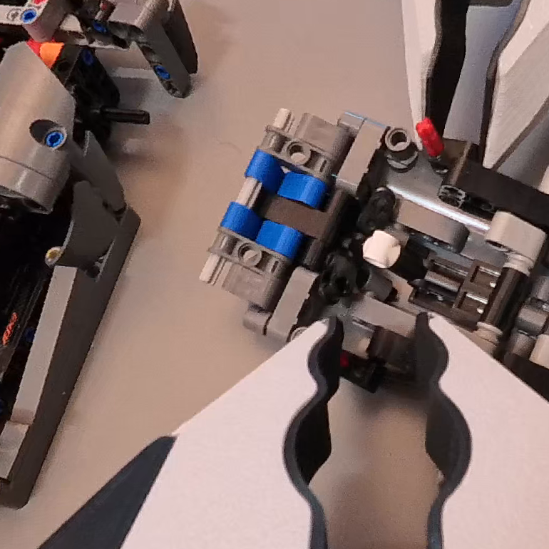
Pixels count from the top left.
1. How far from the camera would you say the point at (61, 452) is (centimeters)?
Roughly 18.1 centimeters from the viewpoint.
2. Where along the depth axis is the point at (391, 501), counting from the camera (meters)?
It's about 0.145 meters away.
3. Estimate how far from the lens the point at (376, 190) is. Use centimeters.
Maybe 16.5 centimeters.
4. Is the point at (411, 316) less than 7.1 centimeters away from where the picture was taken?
no
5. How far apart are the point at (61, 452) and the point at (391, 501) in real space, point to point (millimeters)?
I'd say 101 millimeters.
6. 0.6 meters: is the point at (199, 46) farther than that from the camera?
no
